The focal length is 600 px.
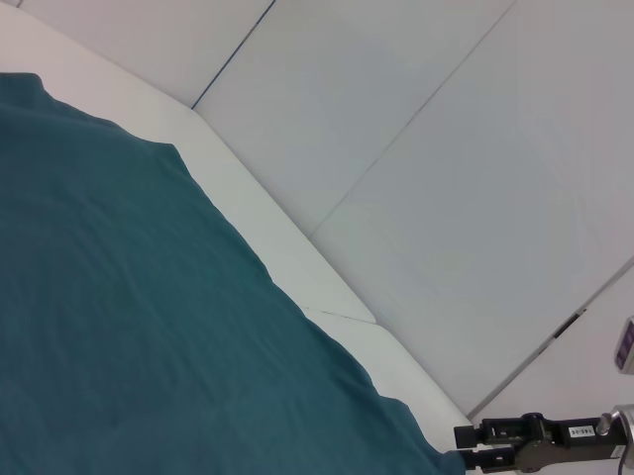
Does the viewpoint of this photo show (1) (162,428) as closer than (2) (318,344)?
Yes

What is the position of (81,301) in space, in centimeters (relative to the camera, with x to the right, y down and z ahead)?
(-14.7, 3.9, 39.1)

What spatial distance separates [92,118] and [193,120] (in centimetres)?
42.5

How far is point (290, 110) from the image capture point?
1058mm

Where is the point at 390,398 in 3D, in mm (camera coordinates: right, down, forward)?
(83, 162, 623)

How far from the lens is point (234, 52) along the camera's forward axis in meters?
1.133

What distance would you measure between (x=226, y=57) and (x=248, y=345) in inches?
30.00

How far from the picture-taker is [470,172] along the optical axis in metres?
0.873

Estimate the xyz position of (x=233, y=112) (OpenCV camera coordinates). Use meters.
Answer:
(-0.143, -0.240, 1.121)

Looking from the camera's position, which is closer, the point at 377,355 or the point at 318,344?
the point at 318,344

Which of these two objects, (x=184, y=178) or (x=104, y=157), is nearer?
(x=104, y=157)

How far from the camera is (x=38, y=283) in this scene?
374 millimetres

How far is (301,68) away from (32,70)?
0.484 meters

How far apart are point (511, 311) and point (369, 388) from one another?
30.9 cm

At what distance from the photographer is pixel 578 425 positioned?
1.839ft

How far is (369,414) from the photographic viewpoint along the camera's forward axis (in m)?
0.566

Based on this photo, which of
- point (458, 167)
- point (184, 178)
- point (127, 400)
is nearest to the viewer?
point (127, 400)

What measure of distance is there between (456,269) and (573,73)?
0.305 m

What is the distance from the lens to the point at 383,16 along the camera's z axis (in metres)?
0.981

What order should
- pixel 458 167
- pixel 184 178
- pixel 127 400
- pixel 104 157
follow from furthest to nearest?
pixel 458 167 > pixel 184 178 > pixel 104 157 > pixel 127 400

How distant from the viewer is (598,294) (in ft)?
2.509

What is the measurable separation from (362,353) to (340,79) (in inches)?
19.67

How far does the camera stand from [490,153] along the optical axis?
860mm
